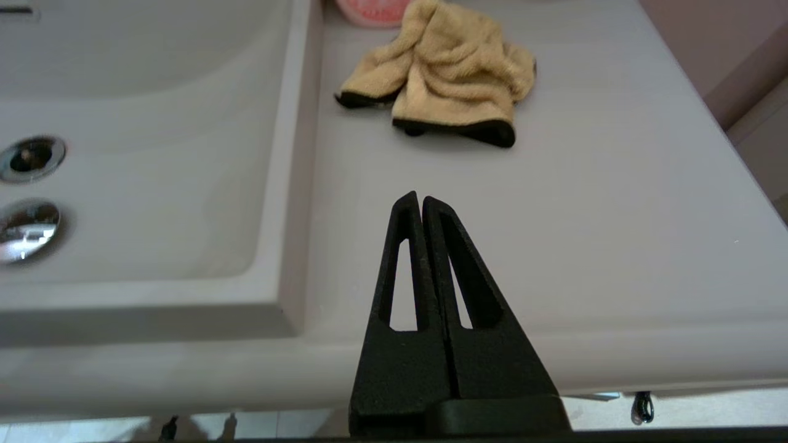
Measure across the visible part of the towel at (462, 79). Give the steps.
Physical size ~ 13.8 cm
Opposite edges: (376, 48), (520, 101)
Size in pixels = sqrt((520 - 376)**2 + (101 - 48)**2) = 153 px
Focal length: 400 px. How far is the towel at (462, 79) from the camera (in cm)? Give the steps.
Depth = focal length * physical size / size in pixels = 400 * 13.8 / 153 = 36.1 cm
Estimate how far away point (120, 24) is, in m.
0.390
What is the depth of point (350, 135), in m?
0.351
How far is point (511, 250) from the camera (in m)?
0.297
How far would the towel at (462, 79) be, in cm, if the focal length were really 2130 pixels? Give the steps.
Depth = focal length * physical size / size in pixels = 2130 * 13.8 / 153 = 192.1 cm
